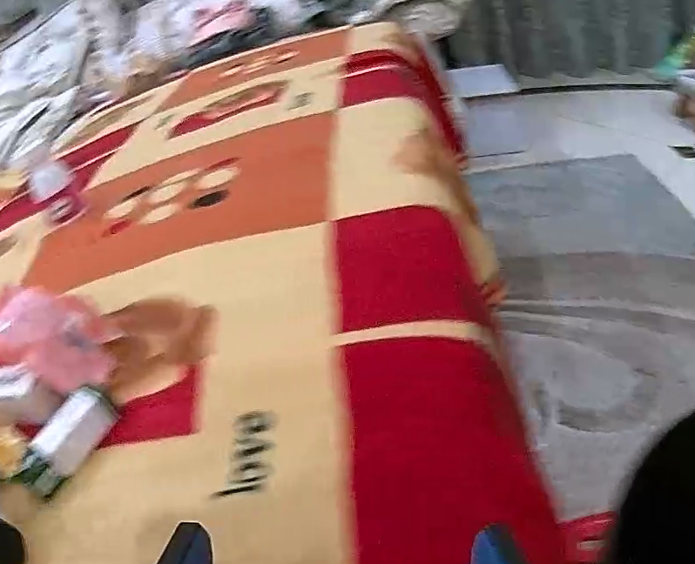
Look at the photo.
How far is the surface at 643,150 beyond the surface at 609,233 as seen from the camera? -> Estimated 29.3 centimetres.
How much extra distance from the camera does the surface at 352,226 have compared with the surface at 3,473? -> About 12.7 centimetres further away.
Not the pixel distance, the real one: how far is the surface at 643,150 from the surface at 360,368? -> Close to 148.2 centimetres.
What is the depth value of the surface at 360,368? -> I'd say 27.4 centimetres.
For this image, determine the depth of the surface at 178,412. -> It's 28.2 centimetres away.
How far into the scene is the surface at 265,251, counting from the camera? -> It's 38.9 centimetres away.
